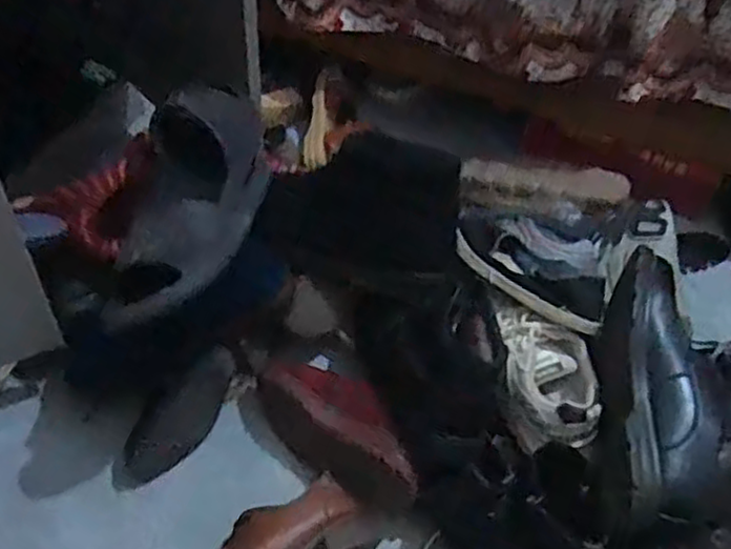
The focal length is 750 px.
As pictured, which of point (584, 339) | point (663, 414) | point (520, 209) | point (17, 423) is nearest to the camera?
point (663, 414)

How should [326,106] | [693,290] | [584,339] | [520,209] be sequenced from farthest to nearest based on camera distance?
[326,106] > [693,290] > [520,209] > [584,339]

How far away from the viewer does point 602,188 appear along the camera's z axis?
1.076 metres

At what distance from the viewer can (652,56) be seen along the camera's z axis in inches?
38.59

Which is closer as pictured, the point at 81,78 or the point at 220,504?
the point at 220,504

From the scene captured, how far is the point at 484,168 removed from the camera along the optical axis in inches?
44.11

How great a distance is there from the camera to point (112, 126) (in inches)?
47.63

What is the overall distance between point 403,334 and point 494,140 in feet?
1.766

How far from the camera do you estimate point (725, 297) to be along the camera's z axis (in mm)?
1107

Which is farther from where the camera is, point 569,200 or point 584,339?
point 569,200

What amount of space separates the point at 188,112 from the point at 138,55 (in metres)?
0.501

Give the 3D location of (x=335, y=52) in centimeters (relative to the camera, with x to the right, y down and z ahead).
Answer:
(-4.8, -35.6, 120.6)

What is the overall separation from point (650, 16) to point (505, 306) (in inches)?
16.36

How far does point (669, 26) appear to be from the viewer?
95.5 centimetres

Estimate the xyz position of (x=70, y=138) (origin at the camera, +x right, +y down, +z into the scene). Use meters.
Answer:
(-0.455, -0.210, 1.161)

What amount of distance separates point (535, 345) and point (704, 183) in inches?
17.84

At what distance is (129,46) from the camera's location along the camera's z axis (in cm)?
119.6

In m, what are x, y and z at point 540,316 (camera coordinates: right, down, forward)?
(0.190, 0.045, 0.819)

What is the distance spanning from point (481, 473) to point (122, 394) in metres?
0.420

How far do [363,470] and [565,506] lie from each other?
0.672 ft

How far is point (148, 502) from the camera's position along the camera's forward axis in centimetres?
81.8

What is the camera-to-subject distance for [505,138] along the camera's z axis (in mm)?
1228

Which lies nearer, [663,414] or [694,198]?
[663,414]
